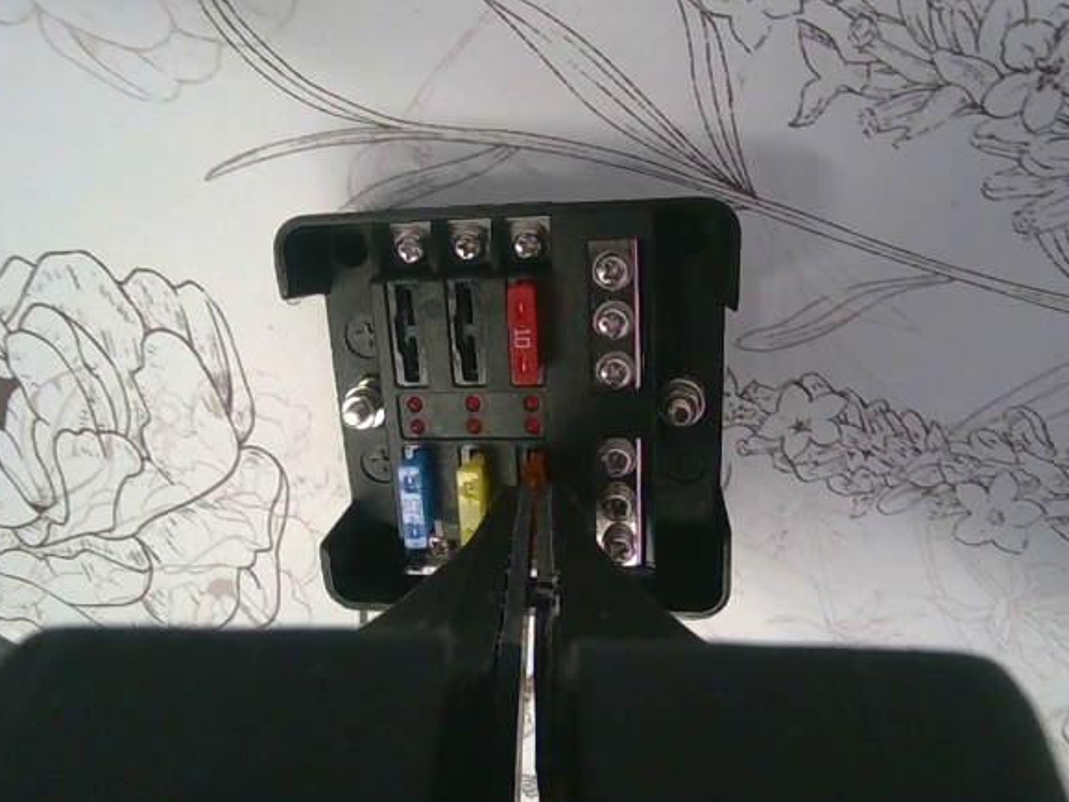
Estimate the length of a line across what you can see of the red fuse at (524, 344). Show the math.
Actual size ≈ 2.1 cm
Edge pixels: (522, 281), (526, 386)
Size in pixels = sqrt((526 - 522)^2 + (386 - 281)^2) = 105 px
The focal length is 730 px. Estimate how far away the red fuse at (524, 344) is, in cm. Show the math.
Distance = focal length * actual size / size in pixels = 730 * 2.1 / 105 = 14.6 cm
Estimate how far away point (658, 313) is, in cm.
14.8
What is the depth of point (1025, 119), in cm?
14.7
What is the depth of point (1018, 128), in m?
0.147
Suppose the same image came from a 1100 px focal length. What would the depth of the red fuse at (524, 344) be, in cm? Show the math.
Distance = focal length * actual size / size in pixels = 1100 * 2.1 / 105 = 22.0 cm
